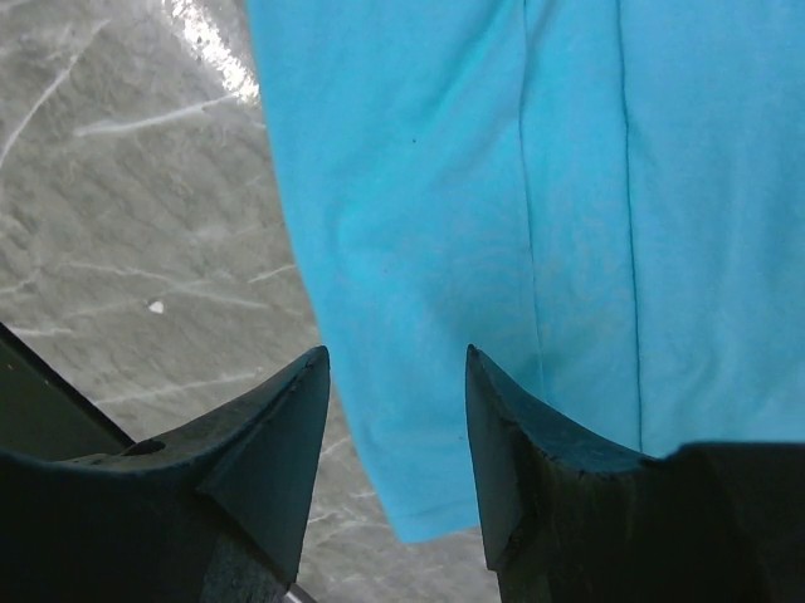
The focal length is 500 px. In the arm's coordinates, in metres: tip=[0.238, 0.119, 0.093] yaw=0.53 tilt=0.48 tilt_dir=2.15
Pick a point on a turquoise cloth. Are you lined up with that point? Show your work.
Turquoise cloth: pixel (557, 185)
Spot straight below the gripper: (408, 270)
Offset right in the image ≈ 0.063 m
Offset up in the image ≈ 0.038 m
Image right, in the arm's axes = (cos(yaw), sin(yaw)) = (cos(0.53), sin(0.53)) = (0.863, 0.506)
Image up, in the arm's axes = (-sin(yaw), cos(yaw)) = (-0.506, 0.863)
Move = offset right · image right + offset up · image up = 0.063 · (0.863, 0.506) + 0.038 · (-0.506, 0.863) = (0.035, 0.065) m
Goal = tip + move = (0.238, 0.119) + (0.035, 0.065) = (0.273, 0.184) m
Distance to move = √(0.035² + 0.065²) = 0.074 m
Lined up (within 0.02 m)? 0.074 ≥ 0.02, so no
